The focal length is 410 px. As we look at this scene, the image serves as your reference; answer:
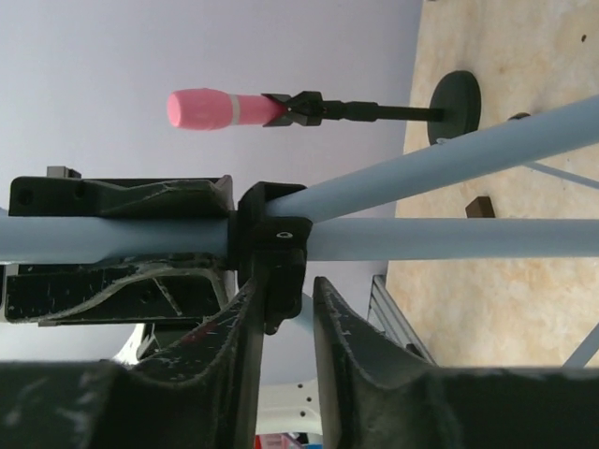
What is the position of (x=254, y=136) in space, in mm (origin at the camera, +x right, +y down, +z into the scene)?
(-79, -153, 702)

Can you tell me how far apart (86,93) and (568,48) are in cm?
64.6

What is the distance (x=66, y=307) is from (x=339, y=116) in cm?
39.1

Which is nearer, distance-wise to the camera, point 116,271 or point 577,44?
point 116,271

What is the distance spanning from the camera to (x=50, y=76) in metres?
0.628

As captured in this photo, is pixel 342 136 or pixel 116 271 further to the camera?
pixel 342 136

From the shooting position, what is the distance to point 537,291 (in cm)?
37.3

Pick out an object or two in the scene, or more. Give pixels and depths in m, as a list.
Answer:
- boxy black plastic collar (278, 248): 0.145 m
- black round-based mic holder (454, 96): 0.495 m

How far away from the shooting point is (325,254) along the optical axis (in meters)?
0.166

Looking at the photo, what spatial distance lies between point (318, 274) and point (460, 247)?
652 millimetres

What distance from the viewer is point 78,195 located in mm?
170

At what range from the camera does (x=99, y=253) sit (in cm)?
15.3

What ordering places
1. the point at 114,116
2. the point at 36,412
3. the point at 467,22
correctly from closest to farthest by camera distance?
the point at 36,412
the point at 467,22
the point at 114,116

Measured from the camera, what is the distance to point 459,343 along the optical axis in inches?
20.11

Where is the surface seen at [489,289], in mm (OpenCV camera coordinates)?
(211, 72, 446)

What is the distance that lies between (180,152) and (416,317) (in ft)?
1.566

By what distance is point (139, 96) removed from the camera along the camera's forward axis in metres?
0.656

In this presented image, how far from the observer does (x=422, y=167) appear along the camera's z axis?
131 millimetres
